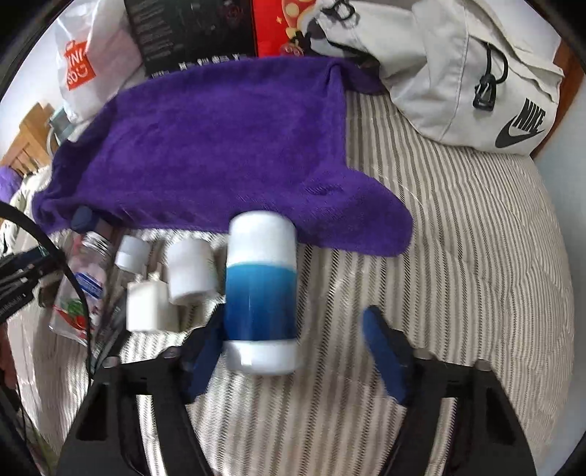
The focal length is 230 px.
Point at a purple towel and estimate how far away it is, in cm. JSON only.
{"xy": [192, 149], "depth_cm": 16.9}
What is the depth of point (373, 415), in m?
0.10
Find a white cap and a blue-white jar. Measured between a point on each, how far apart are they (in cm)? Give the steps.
White cap: pixel (257, 357), depth ~ 8.8 cm
Blue-white jar: pixel (261, 273), depth ~ 9.9 cm
Difference across the image ~ 3.6 cm
Depth difference = 9.9 - 8.8 = 1.1 cm
Total distance = sqrt(difference across the image**2 + depth difference**2) = sqrt(3.6**2 + 1.1**2) = 3.8 cm
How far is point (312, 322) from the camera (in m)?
0.12
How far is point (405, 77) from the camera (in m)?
0.15
